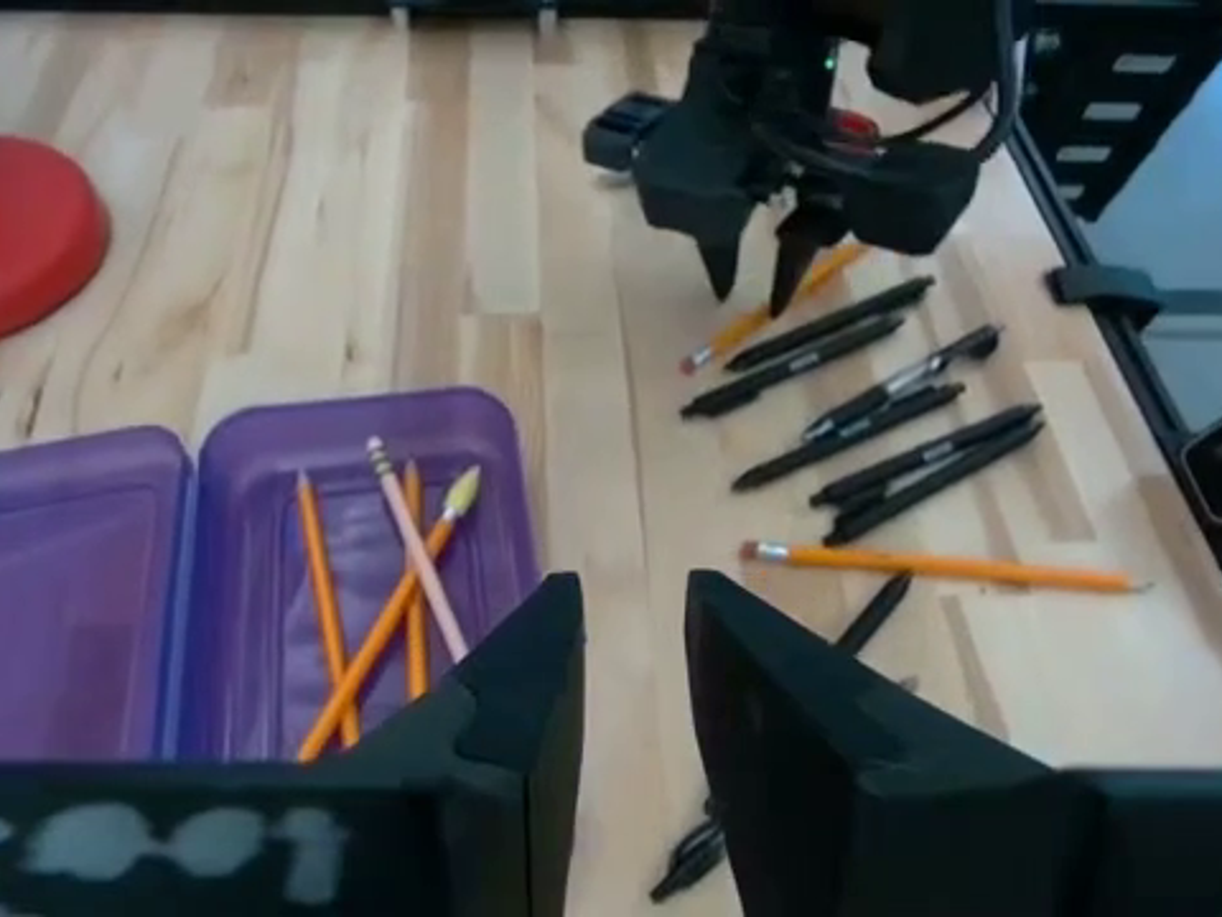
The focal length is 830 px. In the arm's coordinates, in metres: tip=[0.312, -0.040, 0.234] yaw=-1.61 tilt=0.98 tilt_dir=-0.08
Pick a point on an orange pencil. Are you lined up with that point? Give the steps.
Orange pencil: pixel (742, 329)
Where the gripper would land if lowered vertically: (560, 903)
Error right in the image: about 0.099 m
Error up in the image: about 0.283 m
Image right, in the arm's axes = (cos(yaw), sin(yaw)) = (cos(-1.61), sin(-1.61)) = (-0.039, -0.999)
Image up, in the arm's axes = (-sin(yaw), cos(yaw)) = (0.999, -0.039)
Move = error right * image right + error up * image up = 0.099 * (-0.039, -0.999) + 0.283 * (0.999, -0.039) = (0.279, -0.110) m
Goal = tip + move = (0.312, -0.040) + (0.279, -0.110) = (0.591, -0.150) m
Distance to move = sqrt(0.279^2 + (-0.110)^2) = 0.300 m
Lined up (within 0.02 m)? 0.300 >= 0.02, so no
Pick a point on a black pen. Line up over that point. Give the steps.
Black pen: pixel (905, 294)
Where the gripper would land if lowered vertically: (560, 903)
Error right in the image: about 0.194 m
Error up in the image: about 0.308 m
Image right, in the arm's axes = (cos(yaw), sin(yaw)) = (cos(-1.61), sin(-1.61)) = (-0.039, -0.999)
Image up, in the arm's axes = (-sin(yaw), cos(yaw)) = (0.999, -0.039)
Move = error right * image right + error up * image up = 0.194 * (-0.039, -0.999) + 0.308 * (0.999, -0.039) = (0.300, -0.206) m
Goal = tip + move = (0.312, -0.040) + (0.300, -0.206) = (0.612, -0.246) m
Distance to move = sqrt(0.300^2 + (-0.206)^2) = 0.364 m
Lined up to begin with (within 0.02 m)? 0.364 >= 0.02, so no
